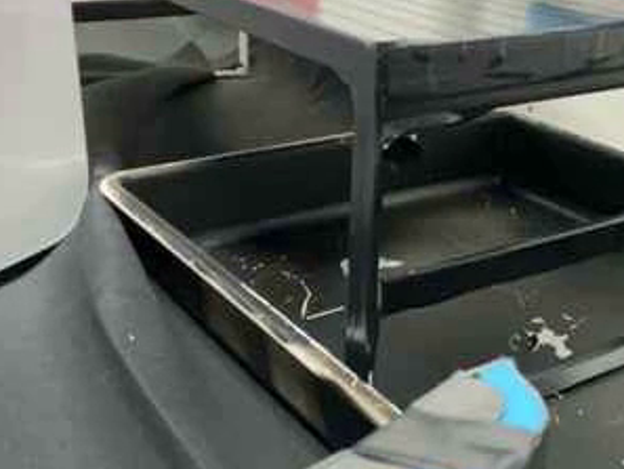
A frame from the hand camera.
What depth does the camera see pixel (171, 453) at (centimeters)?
About 33.9 centimeters from the camera.

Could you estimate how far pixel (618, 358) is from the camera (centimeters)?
About 40.9 centimeters.

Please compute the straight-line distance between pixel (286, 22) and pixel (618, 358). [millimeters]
About 209 millimeters.

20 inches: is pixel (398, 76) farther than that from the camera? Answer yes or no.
no

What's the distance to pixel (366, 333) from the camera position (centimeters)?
Its depth is about 31.7 centimeters.

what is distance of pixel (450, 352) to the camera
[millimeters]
That's 426 millimeters.

